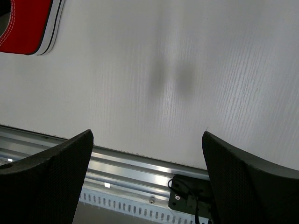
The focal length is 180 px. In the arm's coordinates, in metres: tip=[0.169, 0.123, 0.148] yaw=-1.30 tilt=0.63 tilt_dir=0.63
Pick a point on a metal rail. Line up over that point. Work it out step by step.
Metal rail: pixel (140, 163)
Spot straight below the gripper: (171, 99)
Gap right in the image ≈ -0.049 m
Gap up in the image ≈ -0.120 m
Image right, in the arm's axes = (cos(yaw), sin(yaw)) = (cos(-1.30), sin(-1.30)) = (0.267, -0.964)
Image up, in the arm's axes = (-sin(yaw), cos(yaw)) = (0.964, 0.267)
Move = gap right · image right + gap up · image up = -0.049 · (0.267, -0.964) + (-0.120) · (0.964, 0.267) = (-0.129, 0.015) m
Target = tip + move = (0.169, 0.123) + (-0.129, 0.015) = (0.040, 0.138) m
Length of the move = √((-0.129)² + 0.015²) = 0.130 m
Lined up before the move (within 0.02 m)? 0.130 ≥ 0.02, so no
